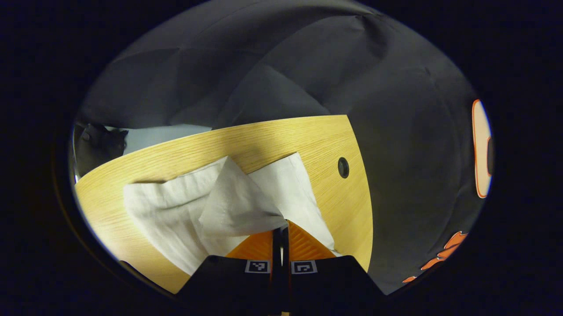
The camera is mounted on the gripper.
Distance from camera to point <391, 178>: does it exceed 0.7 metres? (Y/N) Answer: N
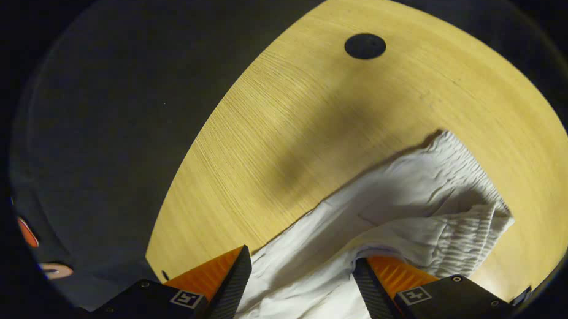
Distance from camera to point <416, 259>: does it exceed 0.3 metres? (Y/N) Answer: N
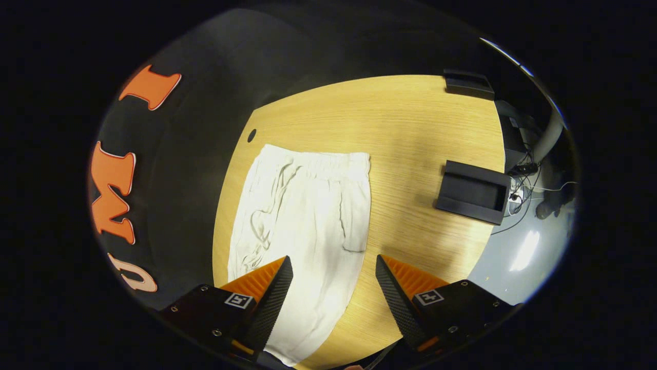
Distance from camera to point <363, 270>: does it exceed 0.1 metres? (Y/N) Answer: Y
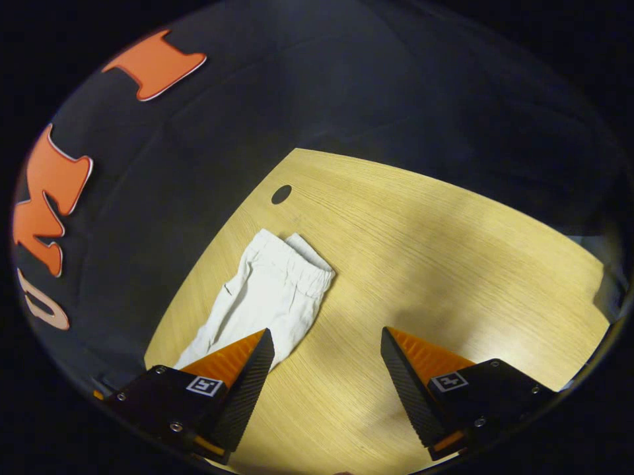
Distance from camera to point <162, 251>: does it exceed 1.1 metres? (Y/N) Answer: N
